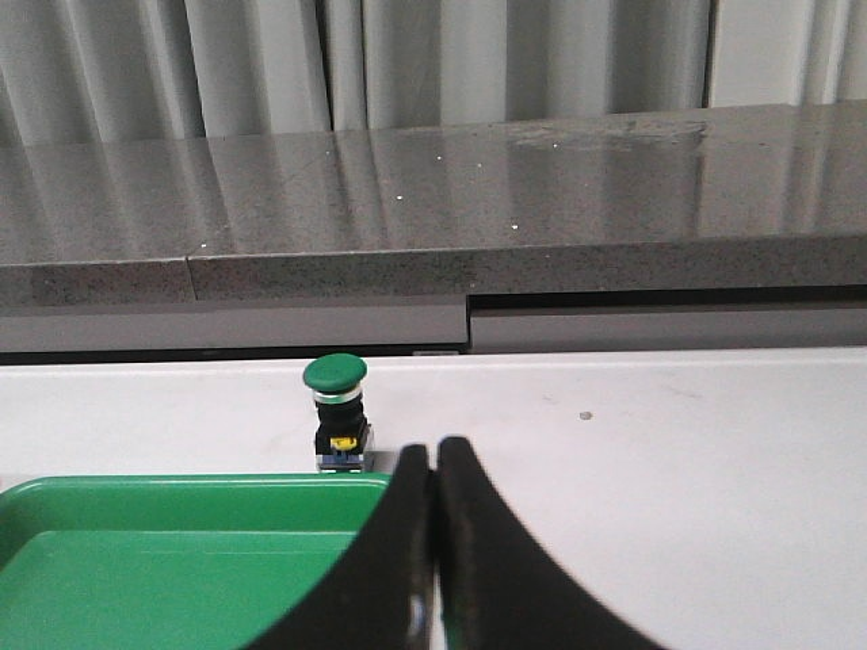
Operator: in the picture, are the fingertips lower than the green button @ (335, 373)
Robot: Yes
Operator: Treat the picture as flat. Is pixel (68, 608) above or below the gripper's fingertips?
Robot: Below
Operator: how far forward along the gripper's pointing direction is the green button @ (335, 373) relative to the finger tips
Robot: 260 millimeters
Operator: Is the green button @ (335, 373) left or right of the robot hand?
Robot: Left
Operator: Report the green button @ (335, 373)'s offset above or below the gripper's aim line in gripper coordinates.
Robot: 104 millimeters down
